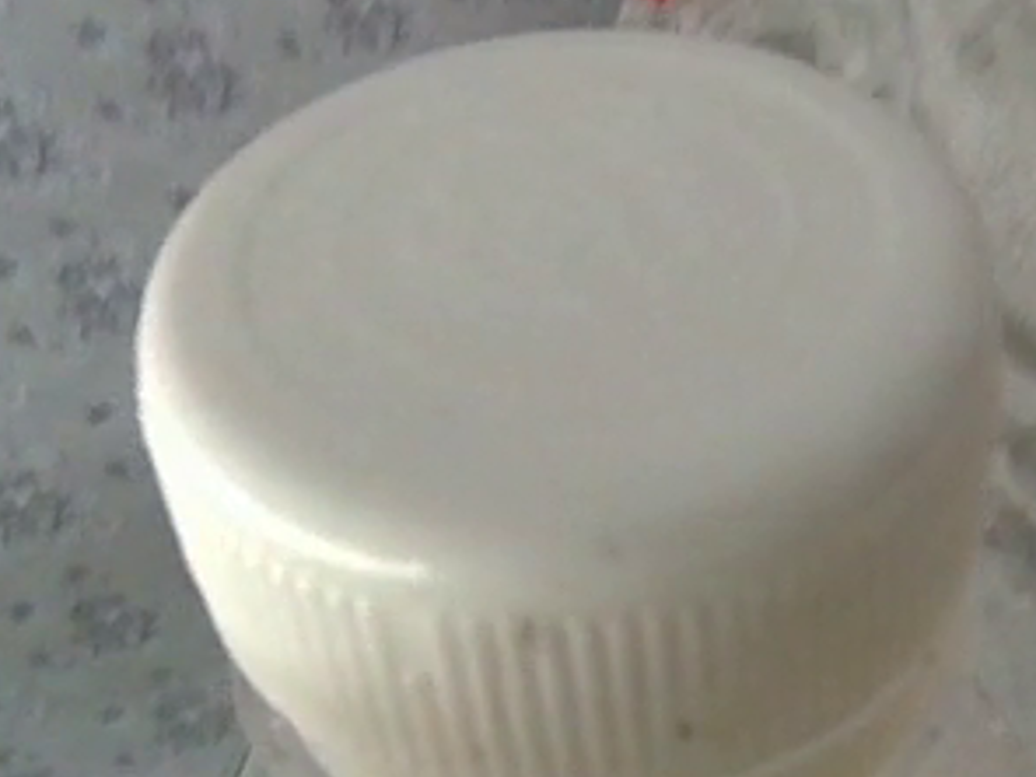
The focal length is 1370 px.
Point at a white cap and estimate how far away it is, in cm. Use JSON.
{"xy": [568, 362], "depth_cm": 6.7}
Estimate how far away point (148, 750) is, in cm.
77.3
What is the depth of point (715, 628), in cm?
6.2
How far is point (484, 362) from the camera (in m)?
0.067
